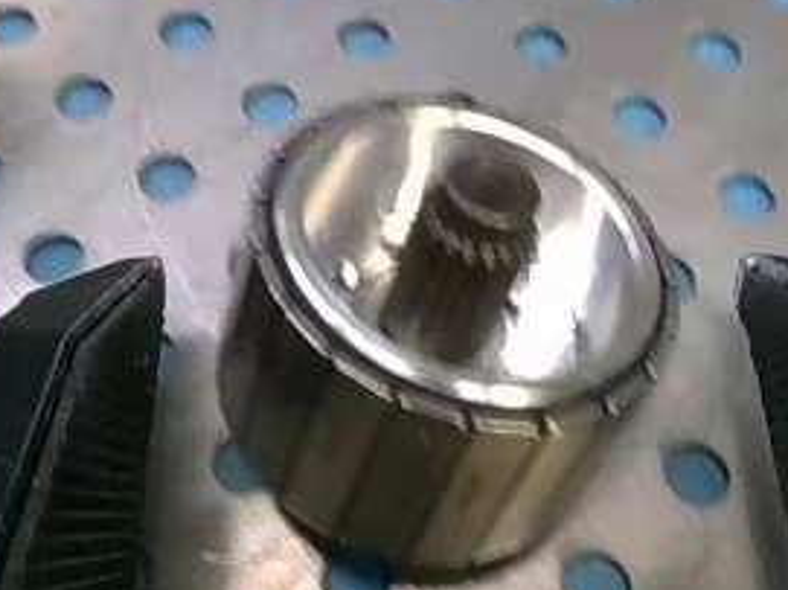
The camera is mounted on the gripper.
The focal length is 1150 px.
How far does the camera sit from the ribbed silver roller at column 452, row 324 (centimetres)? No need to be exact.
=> around 9 centimetres
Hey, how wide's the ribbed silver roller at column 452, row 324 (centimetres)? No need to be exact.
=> around 3 centimetres
